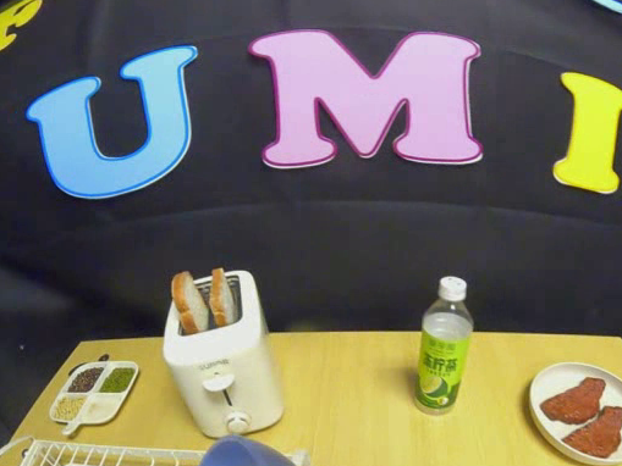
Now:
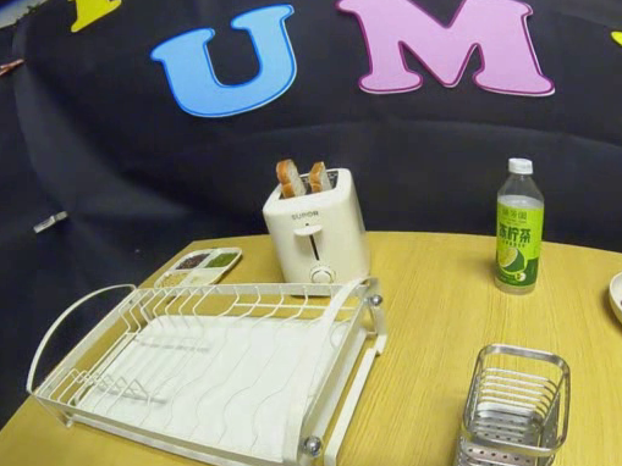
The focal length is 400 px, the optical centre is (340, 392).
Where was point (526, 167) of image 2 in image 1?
[458, 292]
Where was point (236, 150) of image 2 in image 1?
[120, 235]
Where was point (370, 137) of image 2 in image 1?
[272, 221]
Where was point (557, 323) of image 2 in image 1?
[481, 447]
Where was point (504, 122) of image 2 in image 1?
[420, 197]
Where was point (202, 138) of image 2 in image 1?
[83, 221]
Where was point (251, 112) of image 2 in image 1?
[136, 193]
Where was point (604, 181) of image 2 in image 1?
[519, 258]
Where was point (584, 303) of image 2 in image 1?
[504, 410]
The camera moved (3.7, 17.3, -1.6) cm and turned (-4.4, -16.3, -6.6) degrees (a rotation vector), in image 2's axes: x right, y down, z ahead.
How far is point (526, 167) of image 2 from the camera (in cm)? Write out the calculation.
Same point in image 1: (458, 292)
Lens distortion: too large to triangulate
Depth ≈ 36.4 cm
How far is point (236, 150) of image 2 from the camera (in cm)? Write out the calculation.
Same point in image 1: (120, 235)
Lens distortion: too large to triangulate
Depth ≈ 66.4 cm
